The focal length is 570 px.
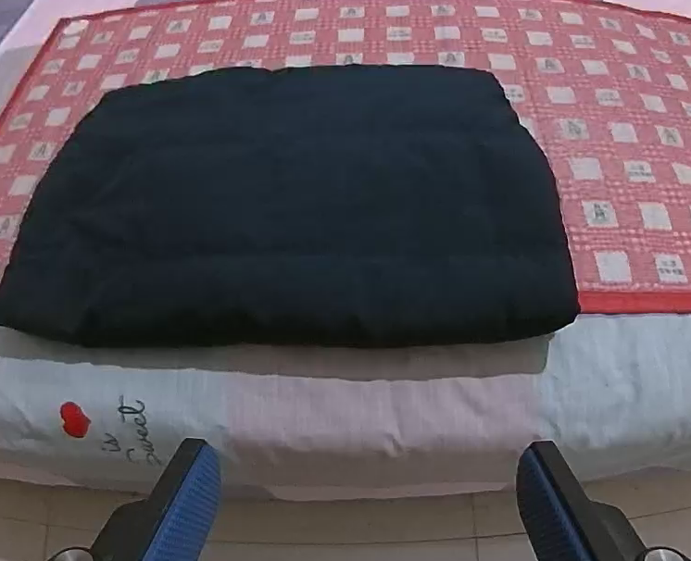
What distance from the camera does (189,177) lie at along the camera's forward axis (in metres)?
0.674

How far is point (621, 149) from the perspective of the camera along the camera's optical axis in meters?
0.742

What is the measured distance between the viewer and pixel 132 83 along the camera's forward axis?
86.3 cm

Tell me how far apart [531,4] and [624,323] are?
0.688 meters

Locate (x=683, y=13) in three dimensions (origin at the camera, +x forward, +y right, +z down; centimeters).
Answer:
(98.2, 72.8, -60.0)

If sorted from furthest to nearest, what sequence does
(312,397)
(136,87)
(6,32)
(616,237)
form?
(6,32)
(136,87)
(616,237)
(312,397)

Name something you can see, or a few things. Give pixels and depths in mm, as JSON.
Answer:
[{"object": "mat", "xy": [687, 168], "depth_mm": 723}]

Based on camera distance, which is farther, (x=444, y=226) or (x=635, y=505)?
(x=635, y=505)

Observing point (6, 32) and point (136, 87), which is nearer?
point (136, 87)

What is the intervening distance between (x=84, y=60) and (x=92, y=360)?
0.630 meters

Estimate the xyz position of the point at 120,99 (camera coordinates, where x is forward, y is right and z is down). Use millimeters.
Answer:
(793, -347, -279)

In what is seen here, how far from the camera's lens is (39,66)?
924 millimetres

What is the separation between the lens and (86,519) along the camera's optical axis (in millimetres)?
928

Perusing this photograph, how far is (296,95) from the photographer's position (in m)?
0.773

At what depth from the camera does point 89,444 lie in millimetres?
574

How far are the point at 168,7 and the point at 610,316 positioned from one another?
0.967 meters

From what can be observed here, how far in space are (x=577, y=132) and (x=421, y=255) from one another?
1.161 feet

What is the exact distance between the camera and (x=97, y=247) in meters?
0.620
